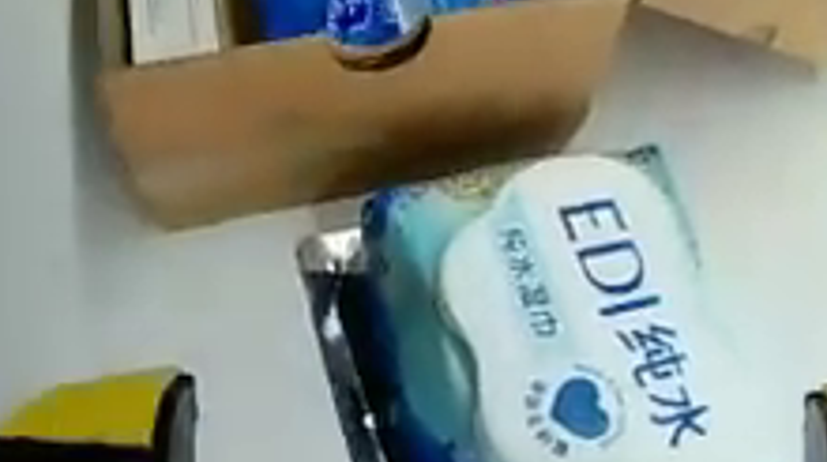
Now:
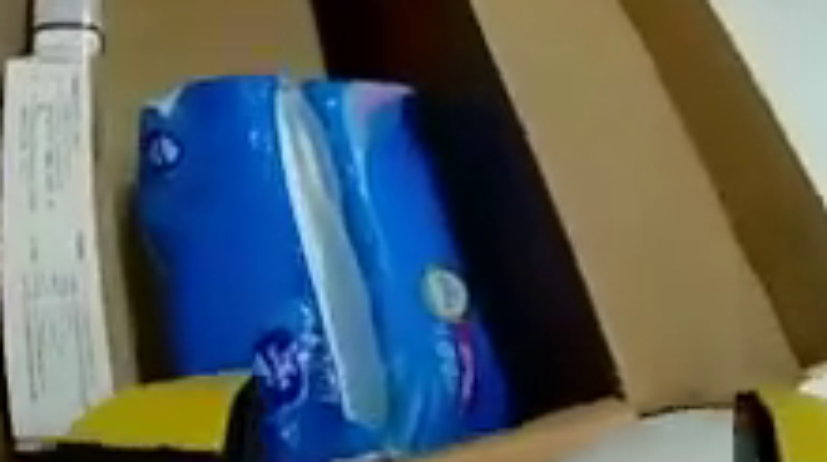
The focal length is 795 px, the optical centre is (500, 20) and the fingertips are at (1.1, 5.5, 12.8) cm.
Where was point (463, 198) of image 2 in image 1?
out of view
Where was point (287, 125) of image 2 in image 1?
out of view
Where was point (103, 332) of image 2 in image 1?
out of view
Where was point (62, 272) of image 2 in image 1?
out of view
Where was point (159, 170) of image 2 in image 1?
out of view
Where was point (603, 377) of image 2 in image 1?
out of view
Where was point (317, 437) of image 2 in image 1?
[376, 36]
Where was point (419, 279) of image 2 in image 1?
out of view
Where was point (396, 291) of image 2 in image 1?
out of view
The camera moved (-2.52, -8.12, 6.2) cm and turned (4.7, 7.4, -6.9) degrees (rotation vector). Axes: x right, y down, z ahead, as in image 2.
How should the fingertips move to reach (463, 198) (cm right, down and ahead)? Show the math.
Match in image 1: out of view, so can't triangulate
Estimated depth ≈ 25.0 cm
Right of the camera = (x - centre x) * depth / focal length = (463 - 500) * 25.0 / 795 = -1.2 cm
Down from the camera = (y - centre y) * depth / focal length = (198 - 20) * 25.0 / 795 = 5.6 cm
From the fingertips = (right, down, depth) - fingertips = (-1.2, 5.6, 25.0) - (1.1, 5.5, 12.8) = (-2.3, 0.1, 12.2) cm
Between the fingers? no
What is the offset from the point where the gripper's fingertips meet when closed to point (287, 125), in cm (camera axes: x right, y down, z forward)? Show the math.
Match in image 1: out of view, so can't triangulate
Estimated depth ≈ 23.4 cm
Right of the camera ≈ -6.5 cm
Down from the camera ≈ 3.2 cm
From the fingertips = (right, down, depth) - fingertips = (-6.5, 3.2, 23.4) - (1.1, 5.5, 12.8) = (-7.6, -2.3, 10.6) cm
Between the fingers? no
